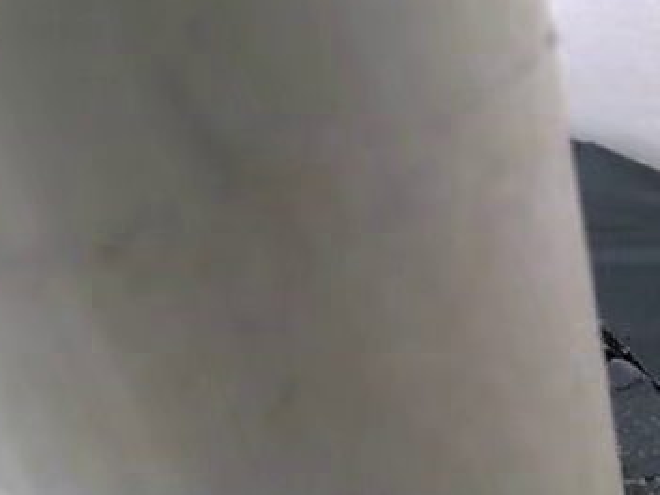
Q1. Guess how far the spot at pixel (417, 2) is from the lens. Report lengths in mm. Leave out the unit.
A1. 47

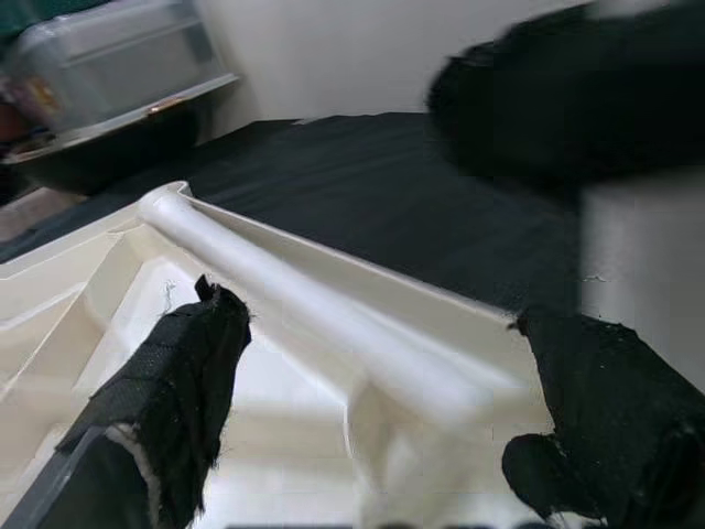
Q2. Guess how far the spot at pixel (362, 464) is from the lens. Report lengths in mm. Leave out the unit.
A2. 152

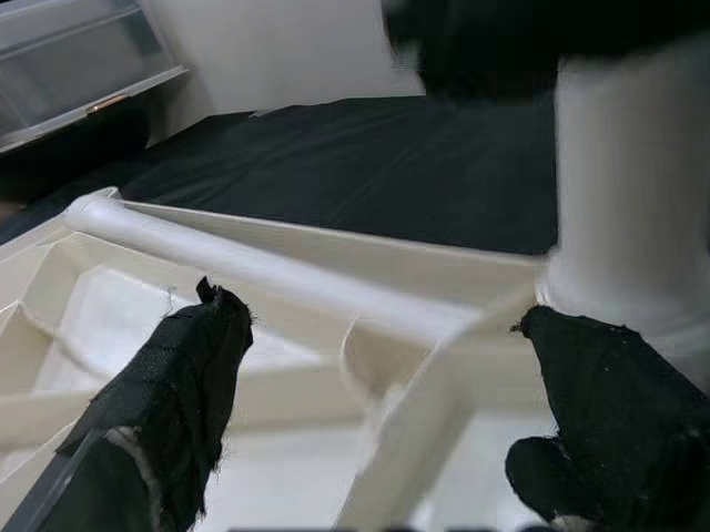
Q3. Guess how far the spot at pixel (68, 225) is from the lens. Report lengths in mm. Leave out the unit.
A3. 351

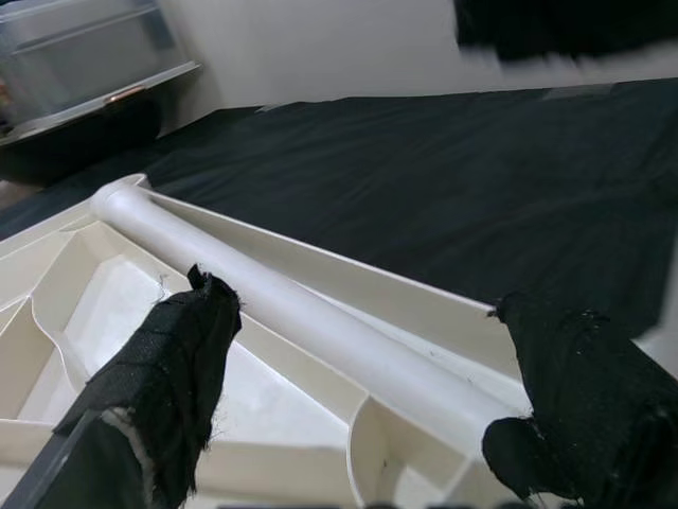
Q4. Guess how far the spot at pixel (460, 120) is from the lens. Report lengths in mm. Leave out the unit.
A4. 409

